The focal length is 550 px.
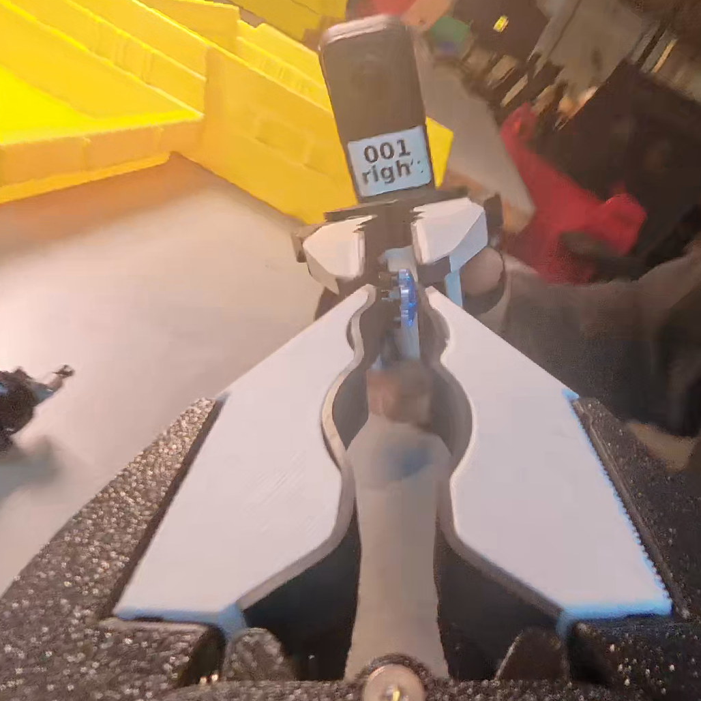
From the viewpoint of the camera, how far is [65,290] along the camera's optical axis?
31.1 cm

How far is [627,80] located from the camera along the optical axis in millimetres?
1258

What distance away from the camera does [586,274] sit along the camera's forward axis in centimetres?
101.5

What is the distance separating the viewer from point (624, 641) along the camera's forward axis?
0.06m

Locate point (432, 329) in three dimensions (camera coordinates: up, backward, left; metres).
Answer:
(0.005, -0.123, -0.020)

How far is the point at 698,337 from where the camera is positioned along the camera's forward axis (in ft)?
1.16

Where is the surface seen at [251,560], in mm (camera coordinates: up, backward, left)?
(-26, -71, 12)

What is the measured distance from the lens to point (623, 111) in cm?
124.9

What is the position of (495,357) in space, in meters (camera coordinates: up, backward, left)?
(-0.001, -0.105, -0.029)

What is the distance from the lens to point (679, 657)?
56 mm

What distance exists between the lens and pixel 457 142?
2.772 ft

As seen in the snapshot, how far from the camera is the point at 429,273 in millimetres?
155
